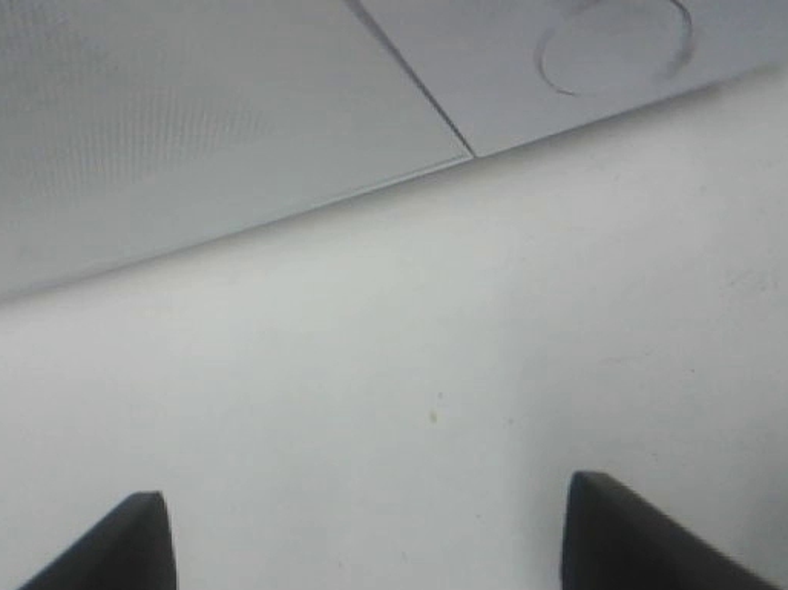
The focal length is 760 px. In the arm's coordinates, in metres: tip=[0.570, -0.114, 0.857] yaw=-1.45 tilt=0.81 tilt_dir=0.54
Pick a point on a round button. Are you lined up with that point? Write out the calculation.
Round button: at (615, 45)
Where the gripper would land if lowered vertically: (487, 576)
Gap right in the picture ≈ 0.049 m
Gap up in the picture ≈ 0.116 m
Picture right, in the arm's axes = (cos(yaw), sin(yaw)) = (cos(-1.45), sin(-1.45)) = (0.121, -0.993)
Picture up, in the arm's axes = (-sin(yaw), cos(yaw)) = (0.993, 0.121)
Move = gap right × picture right + gap up × picture up = 0.049 × (0.121, -0.993) + 0.116 × (0.993, 0.121) = (0.121, -0.035) m
Target = tip + move = (0.570, -0.114) + (0.121, -0.035) = (0.691, -0.149) m
Length of the move = √(0.121² + (-0.035)²) = 0.126 m
Lined up (within 0.02 m)? 0.126 ≥ 0.02, so no
